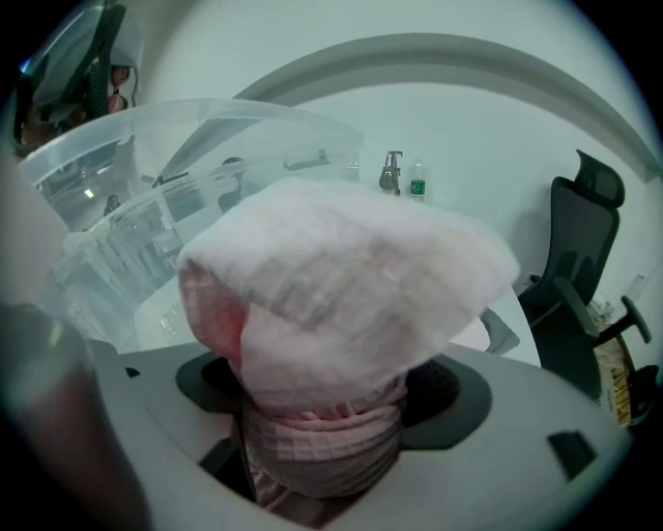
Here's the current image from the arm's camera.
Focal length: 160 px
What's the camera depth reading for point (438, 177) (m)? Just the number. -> 0.572
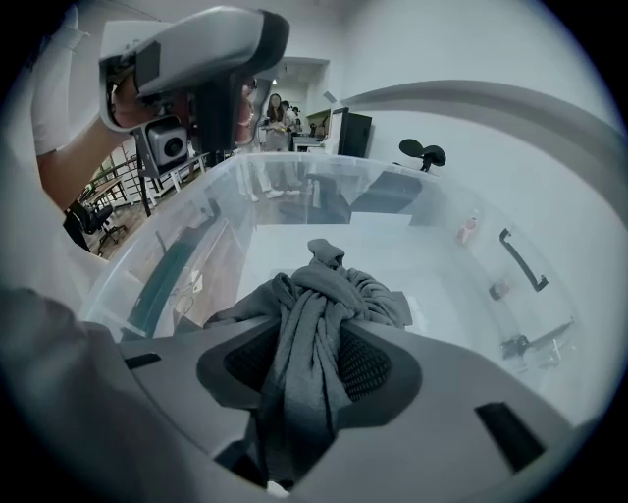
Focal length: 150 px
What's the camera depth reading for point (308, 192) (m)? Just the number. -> 0.281
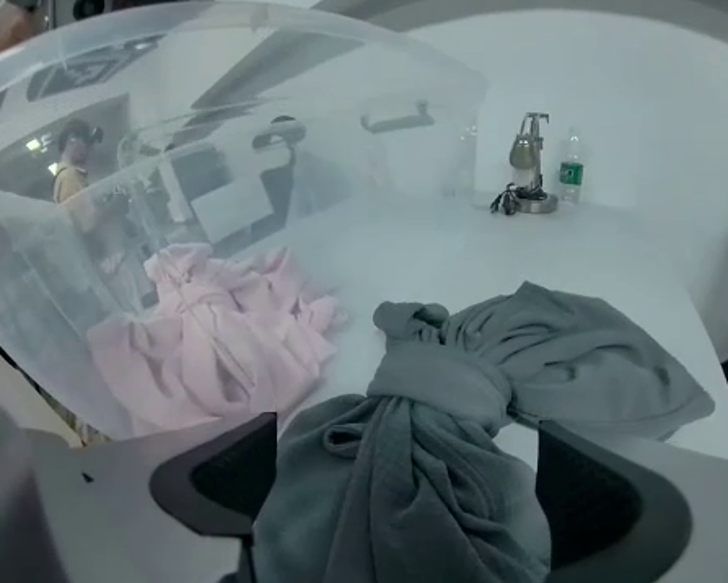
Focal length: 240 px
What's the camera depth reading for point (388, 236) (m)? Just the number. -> 0.540
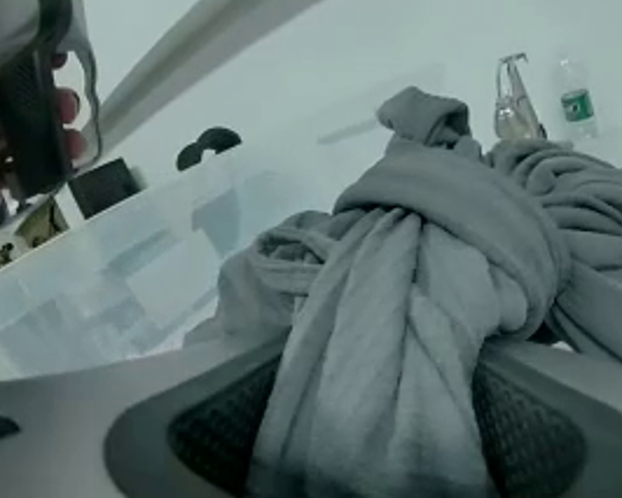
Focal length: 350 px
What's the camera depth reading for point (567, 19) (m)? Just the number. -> 0.508
